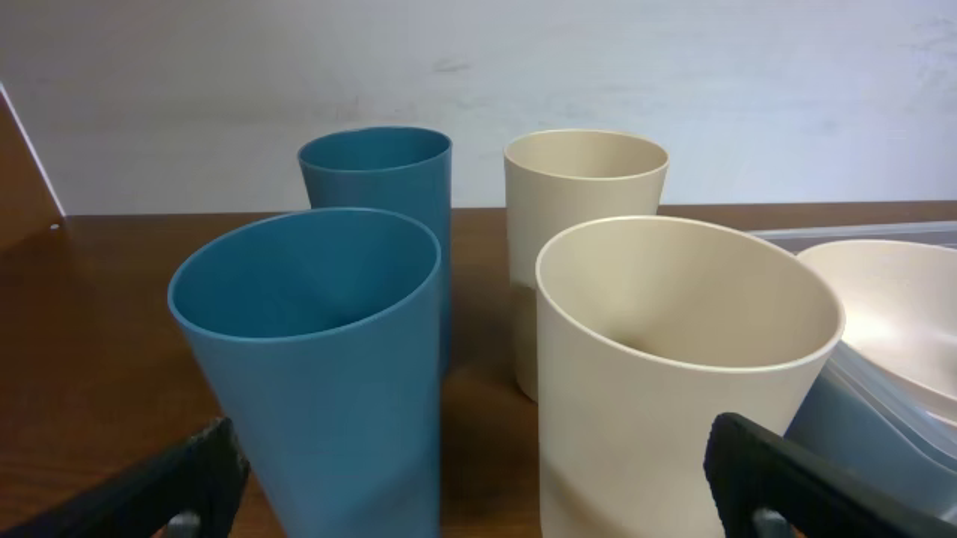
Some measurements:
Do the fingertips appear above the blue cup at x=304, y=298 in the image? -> No.
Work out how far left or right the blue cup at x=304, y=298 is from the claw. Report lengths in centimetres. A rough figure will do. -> Probably 7 cm to the left.
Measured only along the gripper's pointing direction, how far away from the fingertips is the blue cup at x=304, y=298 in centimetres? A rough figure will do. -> I'd say 11 cm.
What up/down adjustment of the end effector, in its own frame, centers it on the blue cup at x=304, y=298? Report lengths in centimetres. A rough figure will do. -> Move the gripper 3 cm down.
